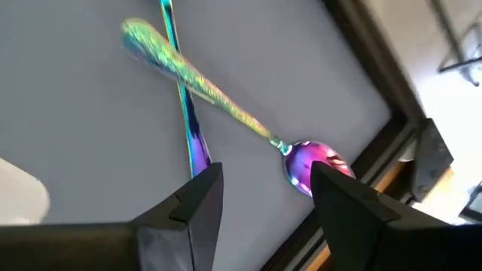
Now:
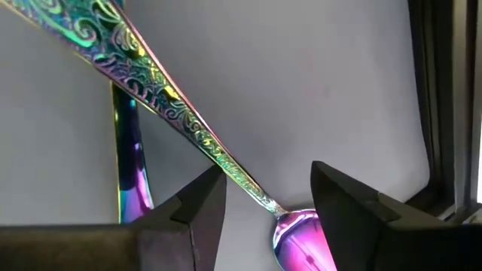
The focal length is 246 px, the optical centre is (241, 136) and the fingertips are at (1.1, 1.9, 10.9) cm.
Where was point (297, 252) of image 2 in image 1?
[298, 162]
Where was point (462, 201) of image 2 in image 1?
[416, 120]
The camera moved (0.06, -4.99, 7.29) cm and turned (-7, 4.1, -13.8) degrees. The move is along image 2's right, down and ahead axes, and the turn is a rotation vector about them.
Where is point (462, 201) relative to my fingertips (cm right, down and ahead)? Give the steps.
Same point in image 1: (416, 120)
Lens distortion: small
With the camera's turn undone = (416, 120) rotated by (7, -4.1, 13.8) degrees = (394, 130)
Parallax in y = 130 - 201 = -71 px
Pixels from centre = 130 - 136 = -6 px
Depth = (focal length * move down - pixels from centre * move ahead) / parallax = (246 * (-4.99) - (-6) * 7.29) / (-71) = (-1227.54 - (-43.74)) / (-71) = -1183.8 / (-71) = 16.7 cm
Right of the camera ~ 15.2 cm
Down from the camera ~ 4.5 cm
From the fingertips = (right, down, depth) - fingertips = (15.2, 4.5, 16.7) - (1.1, 1.9, 10.9) = (14.1, 2.6, 5.8) cm
Between the fingers? no
